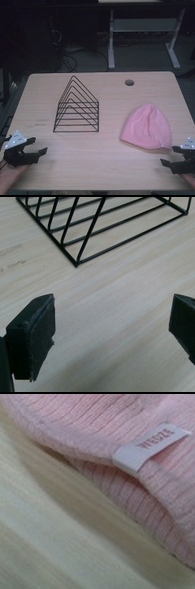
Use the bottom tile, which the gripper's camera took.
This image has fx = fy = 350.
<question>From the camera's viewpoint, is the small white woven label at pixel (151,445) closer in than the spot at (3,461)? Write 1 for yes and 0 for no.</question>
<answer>1</answer>
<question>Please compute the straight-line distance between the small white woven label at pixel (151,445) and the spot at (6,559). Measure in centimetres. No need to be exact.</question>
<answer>7 cm</answer>
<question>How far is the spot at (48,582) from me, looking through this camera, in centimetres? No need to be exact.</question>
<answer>13 cm</answer>
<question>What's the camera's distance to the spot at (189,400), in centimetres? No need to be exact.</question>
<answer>16 cm</answer>
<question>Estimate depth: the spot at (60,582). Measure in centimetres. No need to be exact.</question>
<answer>13 cm</answer>
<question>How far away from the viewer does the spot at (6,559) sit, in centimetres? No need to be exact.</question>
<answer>13 cm</answer>
